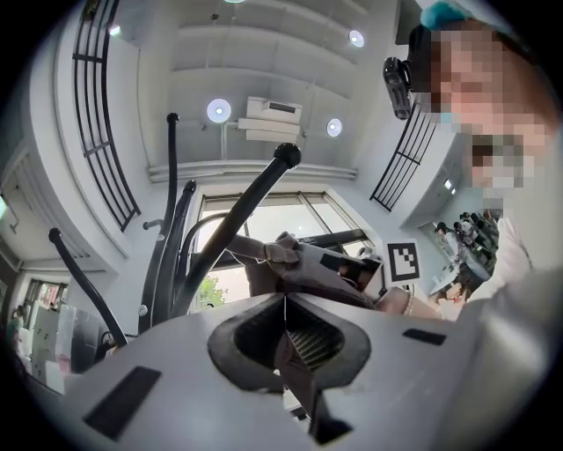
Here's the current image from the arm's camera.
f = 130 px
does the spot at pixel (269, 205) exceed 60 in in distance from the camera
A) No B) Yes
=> B) Yes
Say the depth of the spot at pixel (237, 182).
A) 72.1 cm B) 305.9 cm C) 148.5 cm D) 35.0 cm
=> B) 305.9 cm
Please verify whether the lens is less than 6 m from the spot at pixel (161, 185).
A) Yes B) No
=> A) Yes
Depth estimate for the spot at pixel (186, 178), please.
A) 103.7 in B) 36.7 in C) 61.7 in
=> A) 103.7 in
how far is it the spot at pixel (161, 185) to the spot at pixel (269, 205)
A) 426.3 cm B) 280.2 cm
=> B) 280.2 cm
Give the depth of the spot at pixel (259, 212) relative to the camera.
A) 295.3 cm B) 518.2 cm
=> A) 295.3 cm
